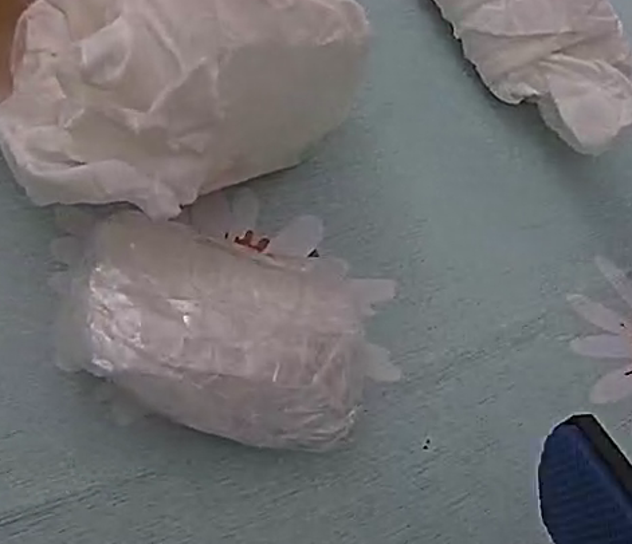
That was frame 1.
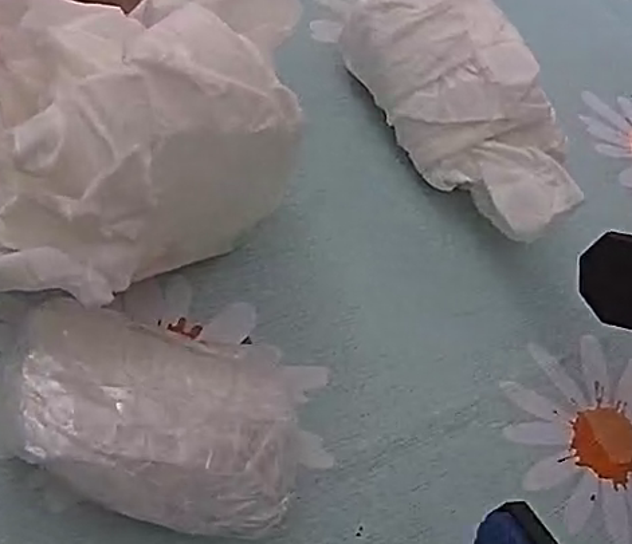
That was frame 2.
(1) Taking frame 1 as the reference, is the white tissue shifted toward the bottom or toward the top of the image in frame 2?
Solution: toward the bottom
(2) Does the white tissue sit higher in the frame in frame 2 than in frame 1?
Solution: no
